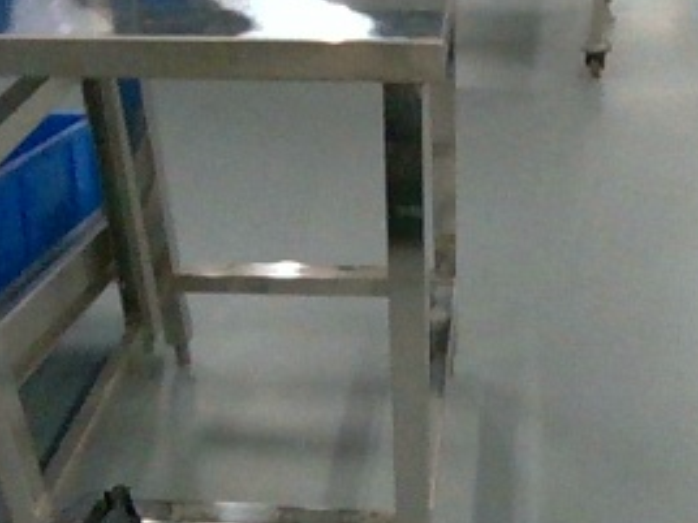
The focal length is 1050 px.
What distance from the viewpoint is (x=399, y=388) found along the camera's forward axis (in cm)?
109.0

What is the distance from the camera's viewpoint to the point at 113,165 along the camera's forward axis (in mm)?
1662

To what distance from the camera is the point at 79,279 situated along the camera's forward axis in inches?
66.03

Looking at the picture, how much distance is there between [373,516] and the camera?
1.233m

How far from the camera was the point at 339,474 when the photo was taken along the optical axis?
5.209ft

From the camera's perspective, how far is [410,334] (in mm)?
1049

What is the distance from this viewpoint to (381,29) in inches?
36.53

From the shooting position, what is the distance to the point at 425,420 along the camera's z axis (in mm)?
1117
